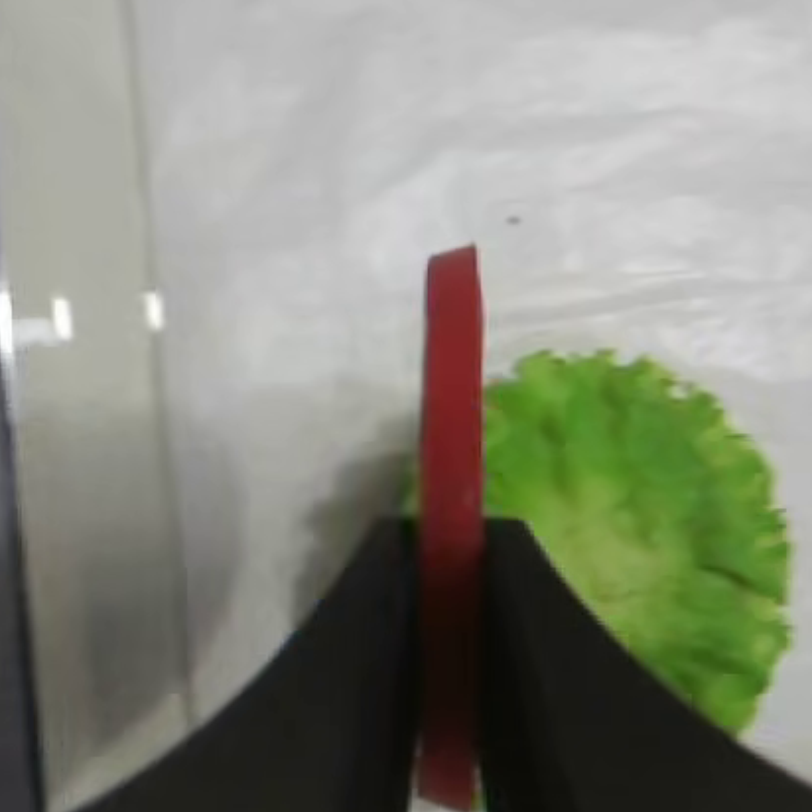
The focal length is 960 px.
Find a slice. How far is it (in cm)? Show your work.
Position in the image: (450, 432)
Endpoints: (449, 806), (453, 249)
Size in the image = √((453 − 449)² + (806 − 249)²) = 557 px
Real size ≈ 6.9 cm
Distance from the camera = focal length × real size ÷ size in the image = 960 × 6.9 ÷ 557 = 11.9 cm
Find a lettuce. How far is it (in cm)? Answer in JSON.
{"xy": [647, 517], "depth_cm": 24.8}
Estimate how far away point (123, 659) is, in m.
0.230
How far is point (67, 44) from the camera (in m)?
0.237
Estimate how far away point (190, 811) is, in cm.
6.0
